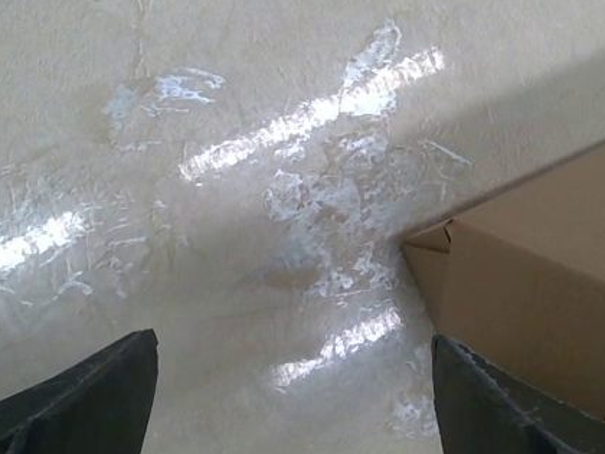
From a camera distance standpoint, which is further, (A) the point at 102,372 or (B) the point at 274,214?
(B) the point at 274,214

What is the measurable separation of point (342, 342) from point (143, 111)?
11.8 centimetres

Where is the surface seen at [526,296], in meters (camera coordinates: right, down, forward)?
(0.066, 0.021, 0.163)

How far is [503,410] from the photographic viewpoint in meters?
0.090

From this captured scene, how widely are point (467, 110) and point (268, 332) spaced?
0.123 metres

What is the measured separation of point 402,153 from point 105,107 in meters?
0.116

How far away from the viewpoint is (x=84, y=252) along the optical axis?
211 mm

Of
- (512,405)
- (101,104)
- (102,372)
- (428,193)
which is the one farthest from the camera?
(428,193)

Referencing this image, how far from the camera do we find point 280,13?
0.221 metres

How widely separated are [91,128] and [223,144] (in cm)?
4.8

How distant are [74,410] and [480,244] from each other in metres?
0.131

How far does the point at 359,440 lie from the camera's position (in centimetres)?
23.0

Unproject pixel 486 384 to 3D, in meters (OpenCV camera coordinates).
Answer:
(0.034, 0.029, 0.102)

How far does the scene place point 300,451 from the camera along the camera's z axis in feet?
0.741

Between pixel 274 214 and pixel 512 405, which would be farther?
pixel 274 214

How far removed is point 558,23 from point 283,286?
6.40 inches

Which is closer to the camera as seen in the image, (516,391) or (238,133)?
(516,391)

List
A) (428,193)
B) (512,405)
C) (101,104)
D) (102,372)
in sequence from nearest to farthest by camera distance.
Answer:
(512,405) < (102,372) < (101,104) < (428,193)

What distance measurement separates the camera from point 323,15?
22.3 centimetres

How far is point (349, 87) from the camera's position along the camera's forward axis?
0.226 m

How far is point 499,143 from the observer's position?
23.7cm

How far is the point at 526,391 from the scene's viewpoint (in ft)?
0.326

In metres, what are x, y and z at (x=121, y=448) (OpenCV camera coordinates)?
(-0.039, 0.048, 0.120)
